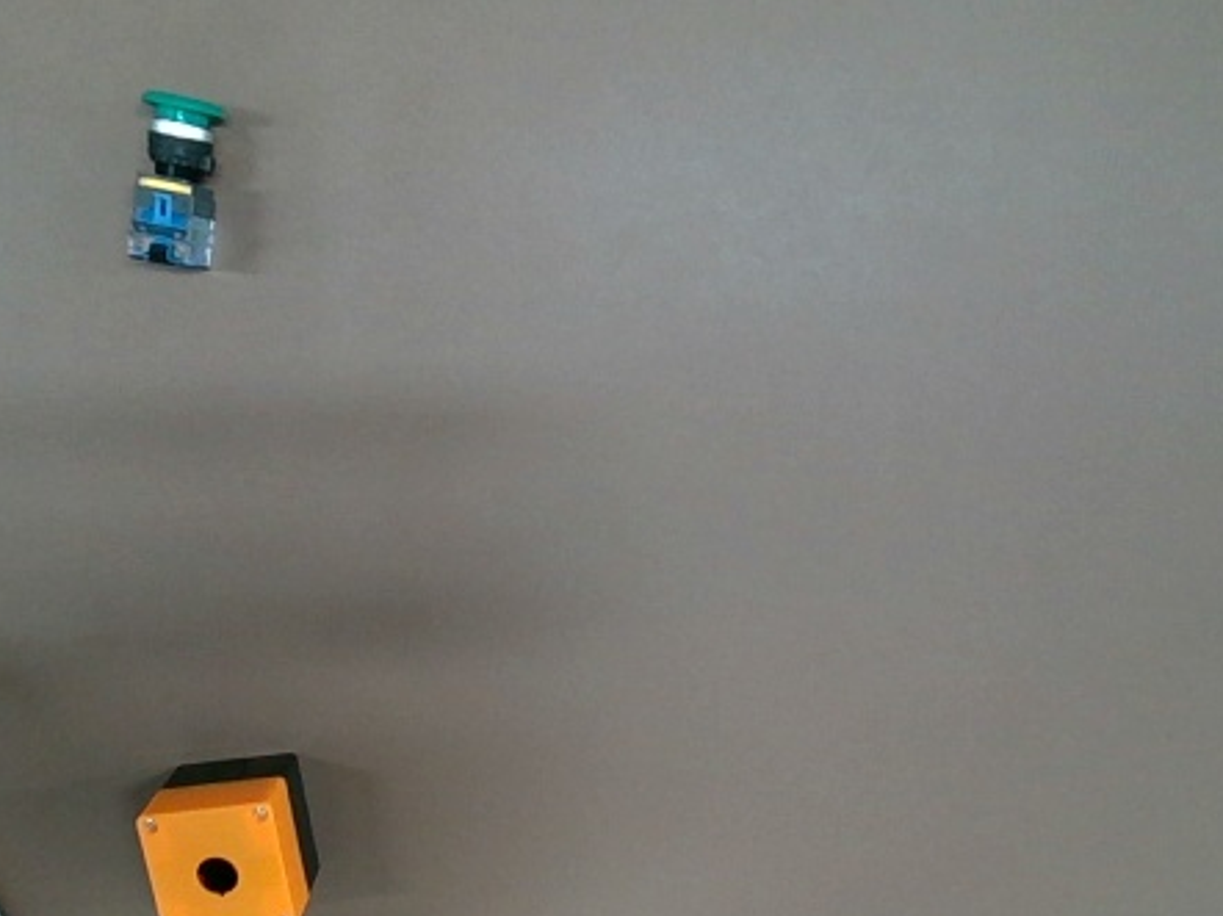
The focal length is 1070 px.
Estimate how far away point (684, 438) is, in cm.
57.8
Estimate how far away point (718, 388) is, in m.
0.57
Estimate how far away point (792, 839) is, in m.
0.64
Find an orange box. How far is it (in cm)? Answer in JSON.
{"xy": [228, 839], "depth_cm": 56.3}
